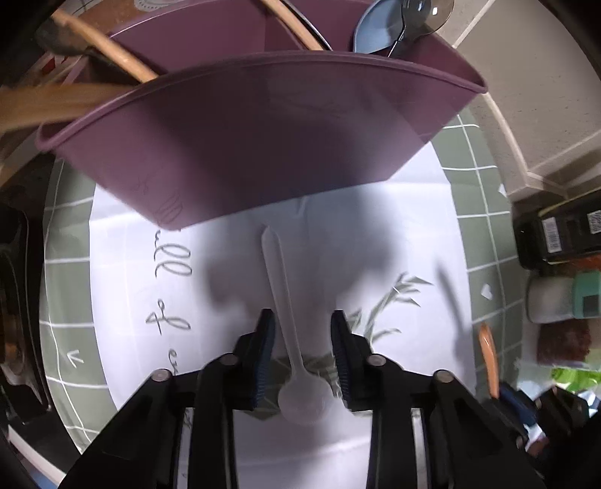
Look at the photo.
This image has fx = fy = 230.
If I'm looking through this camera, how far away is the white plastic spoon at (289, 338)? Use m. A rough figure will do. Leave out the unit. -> 0.14
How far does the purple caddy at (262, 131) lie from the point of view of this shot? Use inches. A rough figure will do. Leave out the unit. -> 3
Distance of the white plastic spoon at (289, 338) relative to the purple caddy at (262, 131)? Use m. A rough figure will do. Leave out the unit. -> 0.11
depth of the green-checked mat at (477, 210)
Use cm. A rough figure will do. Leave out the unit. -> 17
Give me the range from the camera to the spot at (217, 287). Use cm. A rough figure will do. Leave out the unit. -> 13
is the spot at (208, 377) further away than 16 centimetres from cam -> no
